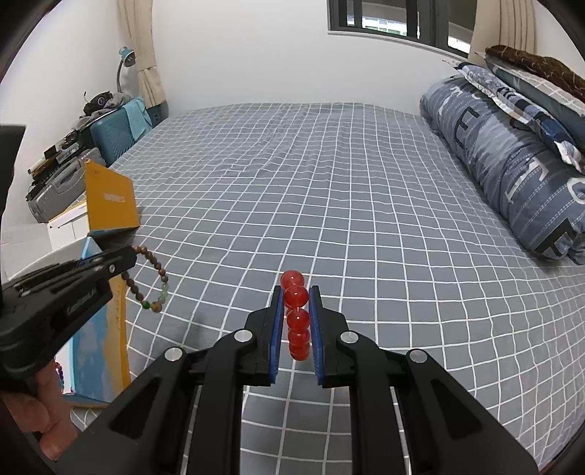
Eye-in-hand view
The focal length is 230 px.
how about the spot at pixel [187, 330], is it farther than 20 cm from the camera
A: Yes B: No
A
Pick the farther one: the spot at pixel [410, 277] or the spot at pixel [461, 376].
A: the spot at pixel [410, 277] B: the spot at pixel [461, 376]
A
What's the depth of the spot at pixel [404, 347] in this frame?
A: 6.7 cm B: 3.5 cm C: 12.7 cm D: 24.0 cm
D
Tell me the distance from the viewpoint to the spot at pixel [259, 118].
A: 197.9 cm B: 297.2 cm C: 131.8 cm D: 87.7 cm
D
